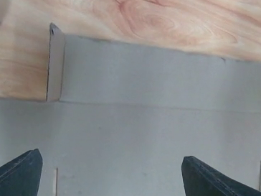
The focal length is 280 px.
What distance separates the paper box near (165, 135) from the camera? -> approximately 298 millimeters
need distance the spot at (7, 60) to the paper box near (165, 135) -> approximately 171 millimeters
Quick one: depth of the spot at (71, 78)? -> approximately 258 millimeters
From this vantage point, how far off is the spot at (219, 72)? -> approximately 332 millimeters
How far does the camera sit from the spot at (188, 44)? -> approximately 314 millimeters
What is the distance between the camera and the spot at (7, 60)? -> approximately 235 millimeters
